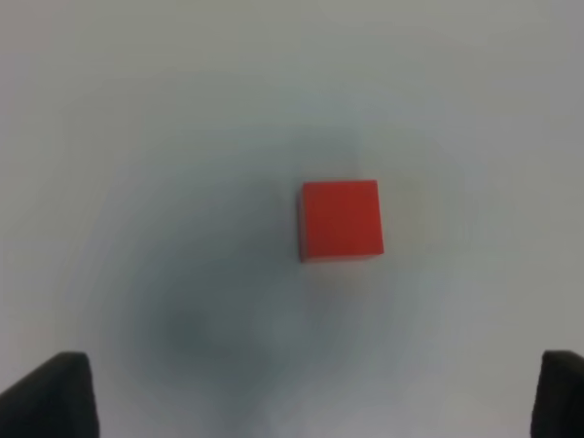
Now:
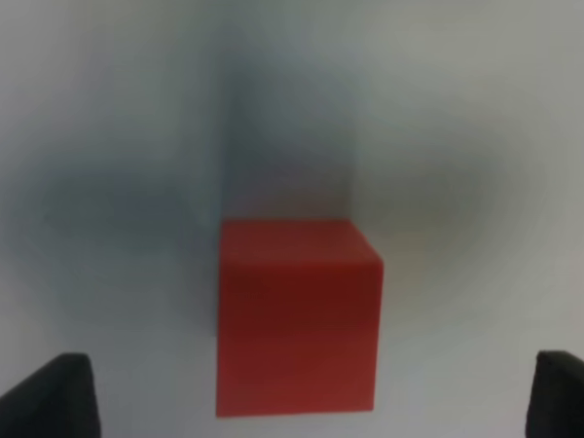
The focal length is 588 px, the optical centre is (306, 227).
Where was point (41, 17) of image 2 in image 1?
[215, 115]
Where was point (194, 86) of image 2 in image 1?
[282, 139]
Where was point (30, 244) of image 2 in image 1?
[207, 216]
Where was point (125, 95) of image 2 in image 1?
[251, 145]
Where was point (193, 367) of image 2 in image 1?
[288, 281]
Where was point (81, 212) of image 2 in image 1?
[231, 200]
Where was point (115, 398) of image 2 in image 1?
[248, 300]
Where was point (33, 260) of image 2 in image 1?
[208, 224]
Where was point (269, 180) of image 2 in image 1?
[320, 180]
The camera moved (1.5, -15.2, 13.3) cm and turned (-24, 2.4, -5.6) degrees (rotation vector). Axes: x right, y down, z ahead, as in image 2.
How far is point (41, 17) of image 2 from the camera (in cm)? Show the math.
Same point in image 1: (215, 115)
Lens distortion: small
Corrected for the turn = (215, 115) rotated by (24, -2.4, 5.6) degrees = (196, -196)
Disparity in y = -196 - 17 = -213 px
Pixels from centre = -196 - 227 = -423 px
Depth = (focal length * move down - pixels from centre * move ahead) / disparity = (588 * (-15.2) - (-423) * 13.3) / (-213) = (-8937.6 - (-5625.9)) / (-213) = -3311.7 / (-213) = 15.5 cm
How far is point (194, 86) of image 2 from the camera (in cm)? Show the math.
Same point in image 1: (282, 139)
Lens distortion: small
Corrected for the turn = (282, 139) rotated by (24, -2.4, 5.6) degrees = (274, -152)
Disparity in y = -152 - 86 = -238 px
Pixels from centre = -152 - 227 = -379 px
Depth = (focal length * move down - pixels from centre * move ahead) / disparity = (588 * (-15.2) - (-379) * 13.3) / (-238) = (-8937.6 - (-5040.7)) / (-238) = -3896.9 / (-238) = 16.4 cm
